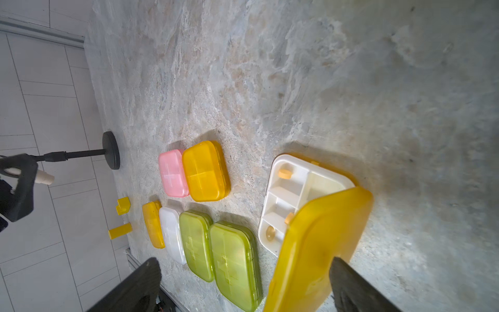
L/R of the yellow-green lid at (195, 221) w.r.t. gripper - Left.
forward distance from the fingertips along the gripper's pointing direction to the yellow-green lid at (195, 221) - 0.137 meters.
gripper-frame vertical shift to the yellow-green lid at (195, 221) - Down by 0.100 meters.
